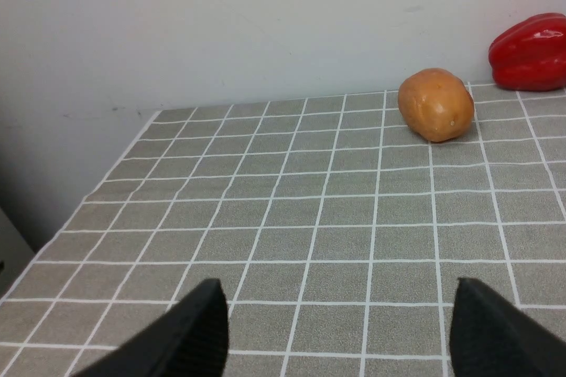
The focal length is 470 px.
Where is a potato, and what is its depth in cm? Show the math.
Position in the image: (435, 104)
Edge pixels: (419, 71), (452, 138)
Span in pixels = √((452 - 419)² + (138 - 71)²) = 75 px
True span ≈ 7.4 cm
Depth = focal length × true span / span in pixels = 470 × 7.4 / 75 = 46.4 cm
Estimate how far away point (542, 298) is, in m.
0.296
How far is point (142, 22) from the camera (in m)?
0.548
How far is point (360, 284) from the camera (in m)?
0.324
